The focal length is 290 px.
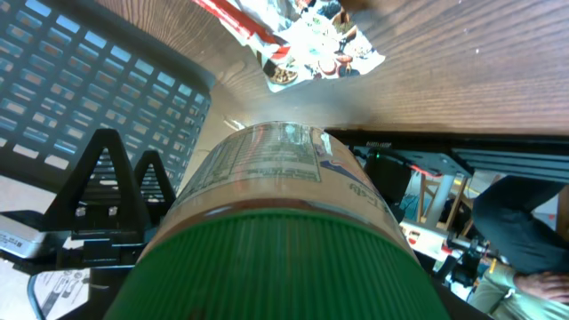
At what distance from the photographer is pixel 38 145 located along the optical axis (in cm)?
41.2

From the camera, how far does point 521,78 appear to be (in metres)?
0.199

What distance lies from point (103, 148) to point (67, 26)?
325 millimetres

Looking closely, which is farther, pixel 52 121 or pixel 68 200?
pixel 52 121

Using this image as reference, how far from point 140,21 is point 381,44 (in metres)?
0.367

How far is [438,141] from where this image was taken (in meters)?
0.342

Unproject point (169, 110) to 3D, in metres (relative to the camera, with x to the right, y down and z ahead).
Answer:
(-0.192, -0.082, 0.489)

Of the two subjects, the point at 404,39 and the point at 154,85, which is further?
the point at 154,85

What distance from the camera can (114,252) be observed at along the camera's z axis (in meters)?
0.212

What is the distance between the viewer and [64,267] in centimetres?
20.7

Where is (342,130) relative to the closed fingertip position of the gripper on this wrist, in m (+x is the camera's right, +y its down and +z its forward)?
(0.100, -0.082, 0.383)

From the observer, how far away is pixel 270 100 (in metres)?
0.499

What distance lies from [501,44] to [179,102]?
44.7 centimetres

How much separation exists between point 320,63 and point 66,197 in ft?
0.695

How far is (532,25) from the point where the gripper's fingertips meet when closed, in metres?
0.189

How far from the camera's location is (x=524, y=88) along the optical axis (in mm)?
207

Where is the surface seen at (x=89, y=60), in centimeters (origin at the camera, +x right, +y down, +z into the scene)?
(-29.0, -14.9, 43.0)

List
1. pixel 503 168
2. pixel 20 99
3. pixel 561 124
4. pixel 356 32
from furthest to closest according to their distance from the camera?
pixel 20 99 → pixel 503 168 → pixel 561 124 → pixel 356 32

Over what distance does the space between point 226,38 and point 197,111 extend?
7.60 inches

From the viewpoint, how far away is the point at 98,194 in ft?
0.700

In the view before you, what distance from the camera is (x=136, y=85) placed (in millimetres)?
462

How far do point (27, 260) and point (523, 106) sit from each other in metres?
0.404

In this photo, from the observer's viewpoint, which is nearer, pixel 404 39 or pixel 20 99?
pixel 404 39

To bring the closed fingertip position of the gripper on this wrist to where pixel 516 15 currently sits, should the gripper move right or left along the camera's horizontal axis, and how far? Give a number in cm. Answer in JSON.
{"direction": "right", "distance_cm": 13.1}

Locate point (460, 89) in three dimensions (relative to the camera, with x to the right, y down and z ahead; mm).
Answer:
(150, -58, 241)

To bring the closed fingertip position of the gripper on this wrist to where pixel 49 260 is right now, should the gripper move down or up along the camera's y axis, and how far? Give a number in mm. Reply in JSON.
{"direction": "down", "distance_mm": 47}

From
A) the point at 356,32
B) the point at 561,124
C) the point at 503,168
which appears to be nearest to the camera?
the point at 356,32
